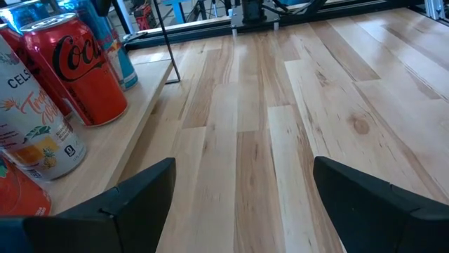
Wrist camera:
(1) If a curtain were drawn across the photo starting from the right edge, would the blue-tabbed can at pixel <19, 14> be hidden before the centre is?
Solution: No
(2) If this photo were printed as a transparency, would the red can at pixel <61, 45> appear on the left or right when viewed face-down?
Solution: Right
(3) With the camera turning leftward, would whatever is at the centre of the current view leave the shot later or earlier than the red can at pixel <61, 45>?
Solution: Earlier
